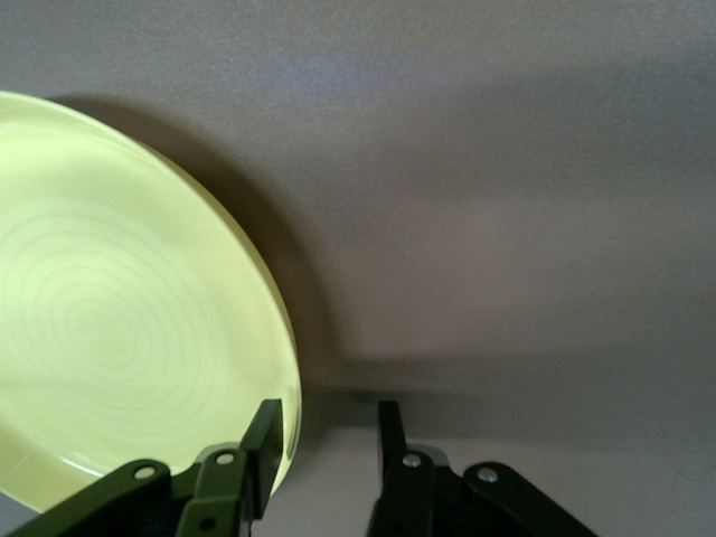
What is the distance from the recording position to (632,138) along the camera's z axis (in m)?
0.112

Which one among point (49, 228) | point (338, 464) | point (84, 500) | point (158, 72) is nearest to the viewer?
point (84, 500)

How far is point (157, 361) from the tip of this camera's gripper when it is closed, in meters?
0.073

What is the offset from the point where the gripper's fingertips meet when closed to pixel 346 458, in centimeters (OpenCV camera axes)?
(0.5, 1.6, 0.9)

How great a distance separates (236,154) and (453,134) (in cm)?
6.6

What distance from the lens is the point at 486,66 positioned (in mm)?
112

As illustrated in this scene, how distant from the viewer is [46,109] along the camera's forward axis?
0.125m

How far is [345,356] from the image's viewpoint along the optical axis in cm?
15.5

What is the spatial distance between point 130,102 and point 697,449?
21.5cm

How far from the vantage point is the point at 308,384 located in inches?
6.40

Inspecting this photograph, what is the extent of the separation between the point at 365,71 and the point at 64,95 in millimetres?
98

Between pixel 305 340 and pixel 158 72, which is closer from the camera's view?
pixel 158 72

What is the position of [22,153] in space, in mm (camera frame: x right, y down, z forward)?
(-112, -39, 143)

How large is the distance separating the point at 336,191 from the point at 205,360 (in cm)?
8.2

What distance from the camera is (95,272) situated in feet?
0.517

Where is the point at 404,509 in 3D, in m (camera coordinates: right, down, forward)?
(0.009, 0.051, 0.092)

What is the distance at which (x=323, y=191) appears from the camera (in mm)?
133

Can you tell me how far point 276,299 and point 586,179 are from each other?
0.097 meters

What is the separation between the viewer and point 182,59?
0.413 ft

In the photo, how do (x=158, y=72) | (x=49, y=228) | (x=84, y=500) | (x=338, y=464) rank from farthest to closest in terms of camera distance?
(x=338, y=464), (x=49, y=228), (x=158, y=72), (x=84, y=500)

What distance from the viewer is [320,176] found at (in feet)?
0.432

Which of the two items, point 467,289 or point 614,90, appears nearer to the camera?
point 614,90

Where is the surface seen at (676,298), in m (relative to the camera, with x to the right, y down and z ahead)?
(0.092, 0.008, 0.125)

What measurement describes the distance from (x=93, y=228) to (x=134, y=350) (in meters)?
0.050

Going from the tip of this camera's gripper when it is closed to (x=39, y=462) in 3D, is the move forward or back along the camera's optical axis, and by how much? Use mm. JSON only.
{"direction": "forward", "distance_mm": 38}

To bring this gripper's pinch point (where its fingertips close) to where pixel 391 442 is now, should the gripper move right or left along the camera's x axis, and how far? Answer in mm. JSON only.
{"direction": "right", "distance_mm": 20}

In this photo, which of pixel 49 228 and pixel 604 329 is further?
pixel 49 228
